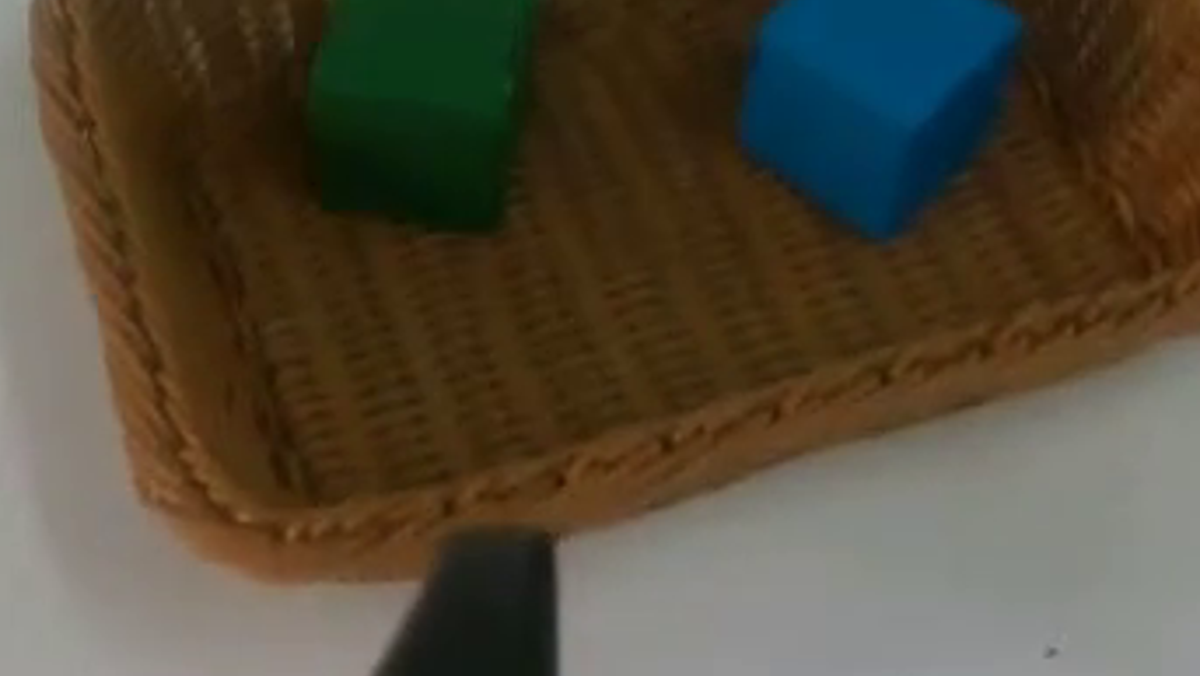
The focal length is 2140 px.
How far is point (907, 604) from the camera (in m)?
0.51
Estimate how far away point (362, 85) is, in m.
0.52
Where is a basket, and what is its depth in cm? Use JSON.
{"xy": [348, 390], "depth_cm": 52.5}
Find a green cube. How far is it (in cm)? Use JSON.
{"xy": [418, 92], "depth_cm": 51.9}
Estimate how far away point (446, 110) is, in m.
0.52
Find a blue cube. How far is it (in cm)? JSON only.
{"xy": [883, 57], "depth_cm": 53.2}
